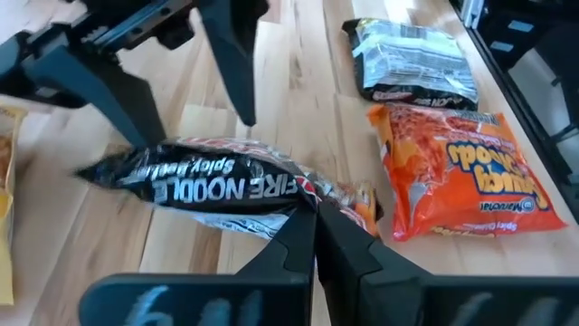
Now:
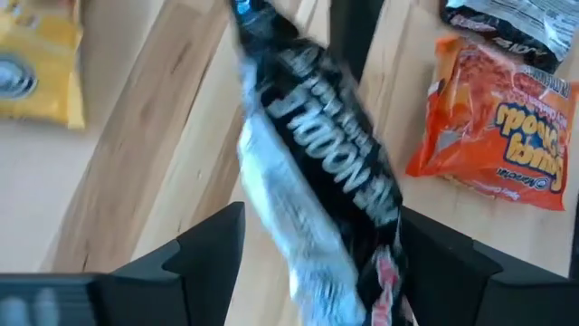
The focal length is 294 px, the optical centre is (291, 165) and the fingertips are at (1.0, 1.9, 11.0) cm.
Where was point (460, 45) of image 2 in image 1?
[388, 110]
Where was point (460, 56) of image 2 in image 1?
[393, 118]
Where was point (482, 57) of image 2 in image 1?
[411, 113]
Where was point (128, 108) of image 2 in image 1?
[71, 263]
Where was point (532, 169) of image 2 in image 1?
[510, 194]
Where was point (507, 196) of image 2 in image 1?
[505, 230]
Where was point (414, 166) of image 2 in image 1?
[399, 229]
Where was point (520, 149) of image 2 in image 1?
[488, 179]
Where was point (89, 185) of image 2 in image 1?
out of view
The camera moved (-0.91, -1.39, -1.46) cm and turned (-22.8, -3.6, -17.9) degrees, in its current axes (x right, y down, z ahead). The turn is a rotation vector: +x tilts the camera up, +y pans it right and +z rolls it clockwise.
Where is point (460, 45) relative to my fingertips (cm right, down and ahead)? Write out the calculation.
Same point in image 1: (388, 110)
Lens distortion: small
With the camera's turn undone = (388, 110) rotated by (22.8, 3.6, 17.9) degrees = (460, 15)
Disparity in y = 15 - 45 = -30 px
Pixels from centre = 15 - 165 = -150 px
Depth = (focal length * move down - pixels from centre * move ahead) / disparity = (294 * (-1.39) - (-150) * (-1.46)) / (-30) = (-408.66 - 219) / (-30) = -627.66 / (-30) = 20.9 cm
Right of the camera = (x - centre x) * depth / focal length = (460 - 291) * 20.9 / 294 = 12.0 cm
Down from the camera = (y - centre y) * depth / focal length = (45 - 165) * 20.9 / 294 = -8.5 cm
Offset = (right, down, depth) - fingertips = (12.0, -8.5, 20.9) - (1.0, 1.9, 11.0) = (11.0, -10.4, 9.9) cm
Is that point where the fingertips would close? no
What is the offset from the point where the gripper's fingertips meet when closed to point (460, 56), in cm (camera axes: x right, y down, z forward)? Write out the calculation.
Same point in image 1: (393, 118)
Lens distortion: small
With the camera's turn undone = (393, 118) rotated by (22.8, 3.6, 17.9) degrees = (461, 27)
Disparity in y = 27 - 56 = -29 px
Pixels from centre = 27 - 165 = -138 px
Depth = (focal length * move down - pixels from centre * move ahead) / disparity = (294 * (-1.39) - (-138) * (-1.46)) / (-29) = (-408.66 - 201.48) / (-29) = -610.14 / (-29) = 21.0 cm
Right of the camera ~ 12.2 cm
Down from the camera ~ -7.9 cm
Offset = (right, down, depth) - fingertips = (12.2, -7.9, 21.0) - (1.0, 1.9, 11.0) = (11.2, -9.8, 10.0) cm
Is that point where the fingertips would close? no
